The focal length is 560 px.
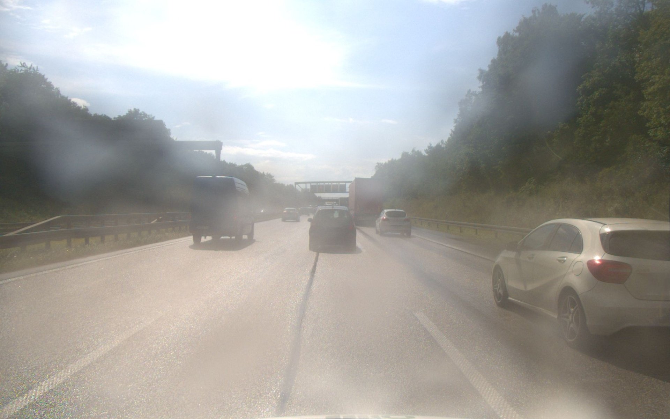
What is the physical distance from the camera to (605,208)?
2530cm

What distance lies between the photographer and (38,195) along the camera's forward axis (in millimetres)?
68311

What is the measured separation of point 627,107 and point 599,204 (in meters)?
6.37

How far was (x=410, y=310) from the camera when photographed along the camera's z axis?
8.48m

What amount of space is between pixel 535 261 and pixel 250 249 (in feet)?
45.9

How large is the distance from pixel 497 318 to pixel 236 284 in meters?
5.24

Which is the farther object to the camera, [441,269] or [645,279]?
[441,269]

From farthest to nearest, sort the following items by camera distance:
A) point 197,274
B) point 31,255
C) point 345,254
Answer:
point 345,254 > point 31,255 > point 197,274

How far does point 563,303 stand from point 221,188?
16626mm

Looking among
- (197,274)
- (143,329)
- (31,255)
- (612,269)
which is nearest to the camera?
(612,269)

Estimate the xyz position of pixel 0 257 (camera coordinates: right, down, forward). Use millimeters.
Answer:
(-8361, 1211, 13837)

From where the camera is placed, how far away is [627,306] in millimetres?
5438

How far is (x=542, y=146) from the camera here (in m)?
40.0

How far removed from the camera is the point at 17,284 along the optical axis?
10.7m

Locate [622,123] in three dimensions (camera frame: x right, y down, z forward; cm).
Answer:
(1509, -419, 3012)

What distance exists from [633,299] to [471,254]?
1418 centimetres

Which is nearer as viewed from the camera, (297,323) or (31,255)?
(297,323)

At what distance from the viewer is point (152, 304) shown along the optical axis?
8.59m

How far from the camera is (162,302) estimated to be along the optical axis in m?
8.82

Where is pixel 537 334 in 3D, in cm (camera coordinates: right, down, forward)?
(247, 153, 707)

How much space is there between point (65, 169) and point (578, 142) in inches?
2593

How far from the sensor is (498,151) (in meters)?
49.7

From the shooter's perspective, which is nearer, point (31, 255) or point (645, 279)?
point (645, 279)
